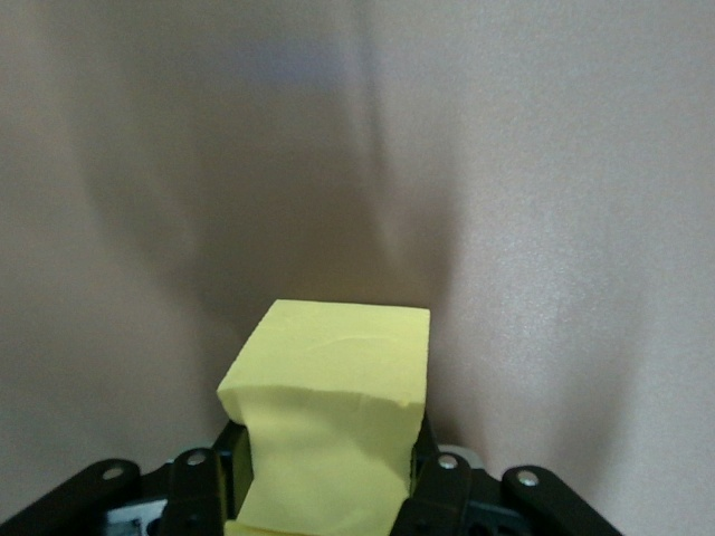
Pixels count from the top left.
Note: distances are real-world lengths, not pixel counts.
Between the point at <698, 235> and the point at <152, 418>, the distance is 245 millimeters.
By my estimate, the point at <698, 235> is 150 millimeters from the camera.
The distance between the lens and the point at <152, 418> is 213 millimeters.
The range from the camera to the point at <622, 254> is 155 millimeters.
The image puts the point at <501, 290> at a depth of 166 millimeters.
